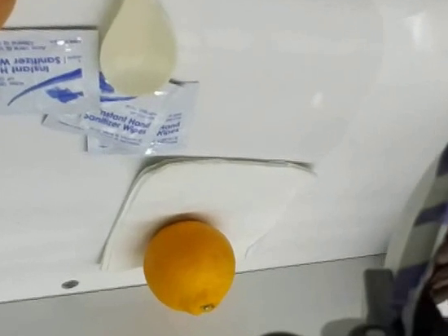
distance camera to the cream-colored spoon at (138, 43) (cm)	27.0
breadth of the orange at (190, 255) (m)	0.062
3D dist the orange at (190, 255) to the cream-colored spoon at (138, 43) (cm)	16.3
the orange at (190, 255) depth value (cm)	39.9
